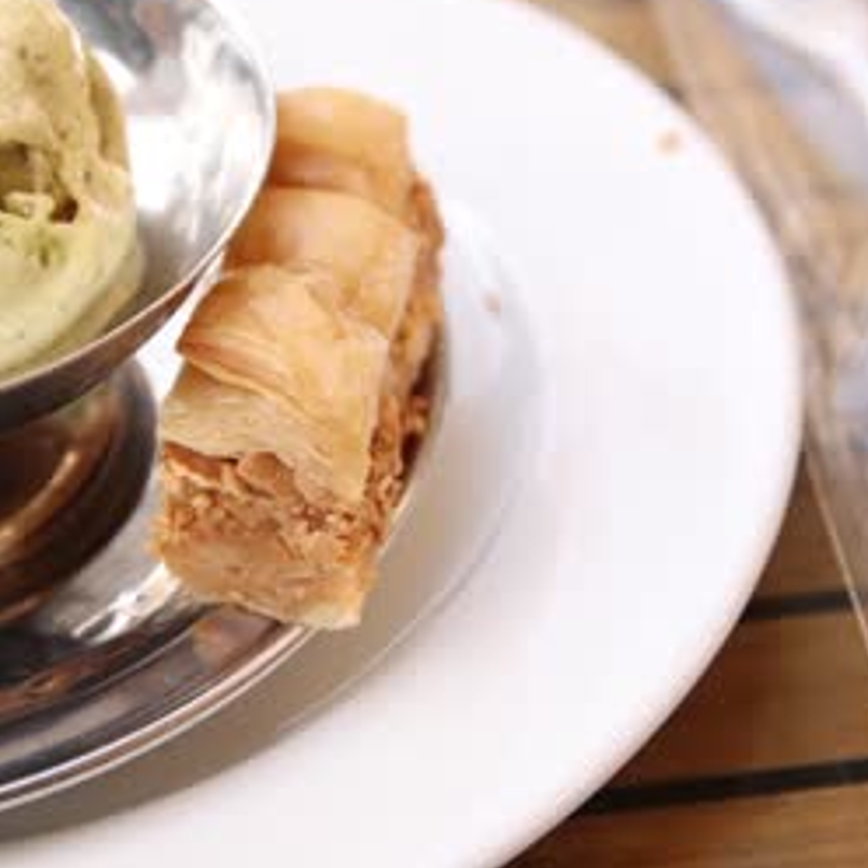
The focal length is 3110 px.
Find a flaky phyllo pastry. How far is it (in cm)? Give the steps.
Pixel: (302, 376)
Edge pixels: (253, 607), (358, 96)
Size in the image = √((358 − 253)² + (607 − 96)²) = 522 px
Real size ≈ 6.0 cm
Depth = focal length × real size ÷ size in the image = 3110 × 6.0 ÷ 522 = 35.7 cm
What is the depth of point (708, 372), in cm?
39.8
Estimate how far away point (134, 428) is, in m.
0.391
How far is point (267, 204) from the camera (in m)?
0.381
